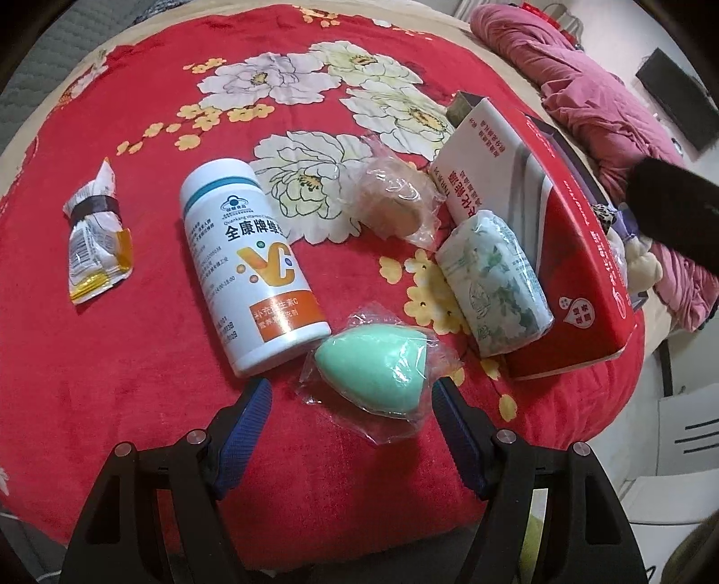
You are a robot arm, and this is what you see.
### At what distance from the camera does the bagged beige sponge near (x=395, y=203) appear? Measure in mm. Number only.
139

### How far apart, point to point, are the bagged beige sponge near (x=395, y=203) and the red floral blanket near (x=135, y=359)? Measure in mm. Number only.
163

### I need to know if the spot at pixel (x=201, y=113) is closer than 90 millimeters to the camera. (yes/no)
no

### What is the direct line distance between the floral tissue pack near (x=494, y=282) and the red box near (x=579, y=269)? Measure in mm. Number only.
51

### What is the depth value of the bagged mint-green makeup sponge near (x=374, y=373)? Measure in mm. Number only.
110

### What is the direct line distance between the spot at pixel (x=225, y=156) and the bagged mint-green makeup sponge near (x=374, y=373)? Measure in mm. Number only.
184

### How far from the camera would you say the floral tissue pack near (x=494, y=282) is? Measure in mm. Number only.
134

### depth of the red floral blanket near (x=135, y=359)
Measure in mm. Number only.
112

